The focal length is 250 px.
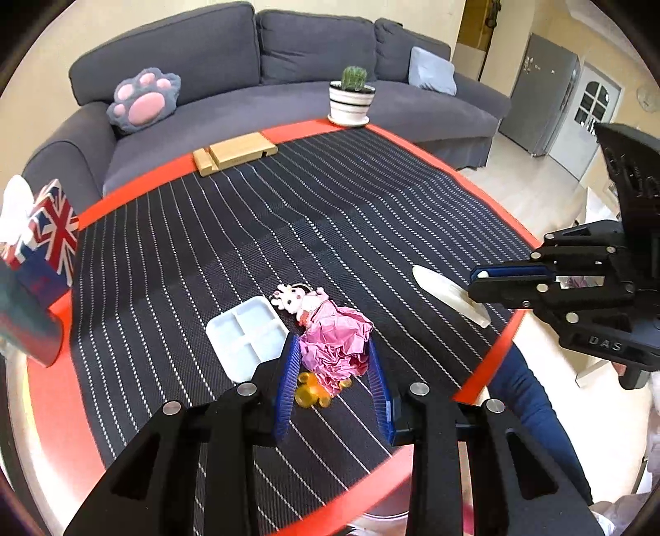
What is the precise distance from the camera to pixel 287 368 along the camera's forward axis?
92 millimetres

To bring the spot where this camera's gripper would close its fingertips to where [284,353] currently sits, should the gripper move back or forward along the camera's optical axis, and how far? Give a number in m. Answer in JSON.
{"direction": "back", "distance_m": 0.029}

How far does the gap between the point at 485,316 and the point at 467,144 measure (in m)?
1.500

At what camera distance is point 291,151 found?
1.232ft

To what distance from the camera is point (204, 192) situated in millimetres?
297

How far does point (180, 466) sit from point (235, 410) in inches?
1.03

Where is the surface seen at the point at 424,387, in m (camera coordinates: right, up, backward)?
(0.031, -0.037, -0.077)

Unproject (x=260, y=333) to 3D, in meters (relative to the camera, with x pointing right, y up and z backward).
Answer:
(-0.055, -0.042, -0.187)

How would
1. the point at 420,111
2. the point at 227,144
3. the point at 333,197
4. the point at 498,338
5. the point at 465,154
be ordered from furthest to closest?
the point at 465,154
the point at 420,111
the point at 227,144
the point at 333,197
the point at 498,338

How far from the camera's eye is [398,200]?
12.44 inches

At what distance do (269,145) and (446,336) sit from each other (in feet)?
1.199

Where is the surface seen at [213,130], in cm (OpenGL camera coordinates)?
(-29.9, 37.3, -50.8)

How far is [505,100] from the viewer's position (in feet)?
3.482

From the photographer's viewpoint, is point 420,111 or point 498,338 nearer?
point 498,338

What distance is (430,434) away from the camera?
0.188 ft

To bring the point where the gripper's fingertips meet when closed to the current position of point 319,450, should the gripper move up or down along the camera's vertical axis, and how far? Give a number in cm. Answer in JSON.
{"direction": "down", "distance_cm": 8.5}

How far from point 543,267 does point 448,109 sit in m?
1.208

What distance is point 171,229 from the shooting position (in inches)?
10.05

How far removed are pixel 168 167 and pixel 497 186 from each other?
1818mm

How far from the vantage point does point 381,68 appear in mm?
1024

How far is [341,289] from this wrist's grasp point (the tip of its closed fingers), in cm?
10.4

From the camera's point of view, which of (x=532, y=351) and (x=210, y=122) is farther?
(x=532, y=351)

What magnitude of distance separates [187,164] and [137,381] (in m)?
0.344

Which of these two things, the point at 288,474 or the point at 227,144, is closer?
the point at 288,474

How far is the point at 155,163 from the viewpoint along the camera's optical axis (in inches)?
16.51

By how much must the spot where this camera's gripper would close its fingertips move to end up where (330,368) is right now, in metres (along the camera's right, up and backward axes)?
(-0.001, -0.005, 0.022)

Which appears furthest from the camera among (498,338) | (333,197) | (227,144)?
(227,144)
